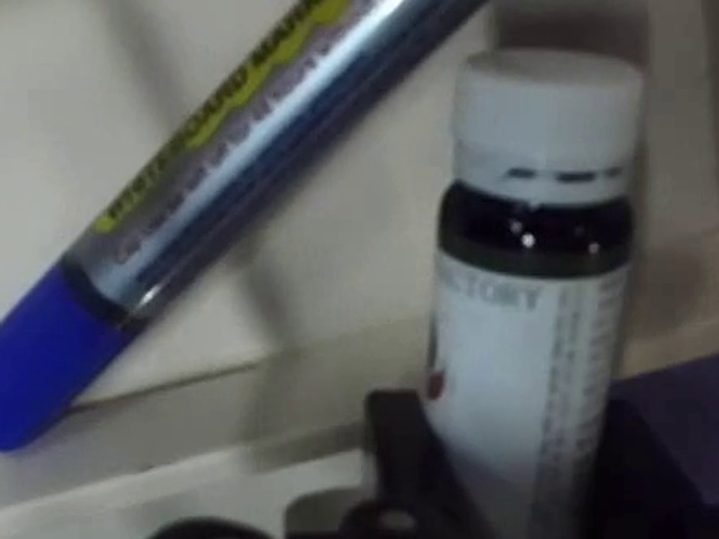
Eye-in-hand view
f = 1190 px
Depth comparison of the spot at column 60, row 23 and the spot at column 334, row 458: the farther is the spot at column 334, row 458.
The scene depth at the spot at column 21, row 350 is 19.0 cm.
The estimated distance from the spot at column 21, row 350 to the spot at column 334, row 458 is 6.2 cm.
Going straight from the spot at column 5, row 411 to the spot at column 130, row 154 covers 4.8 cm.
Between the spot at column 438, row 334 and the spot at column 5, row 411, the nearer to the camera turns out to be the spot at column 438, row 334.
